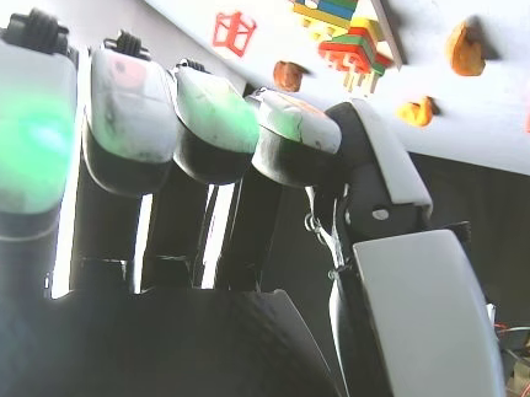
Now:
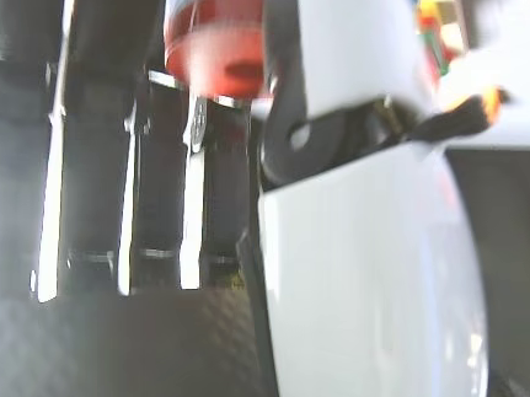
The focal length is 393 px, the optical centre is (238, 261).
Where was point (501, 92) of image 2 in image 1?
[433, 106]
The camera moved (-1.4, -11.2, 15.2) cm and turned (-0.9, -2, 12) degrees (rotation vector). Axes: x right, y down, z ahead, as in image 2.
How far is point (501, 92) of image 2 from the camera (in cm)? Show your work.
In image 1: (433, 106)
Lens distortion: too large to triangulate
Estimated depth ~ 35.4 cm
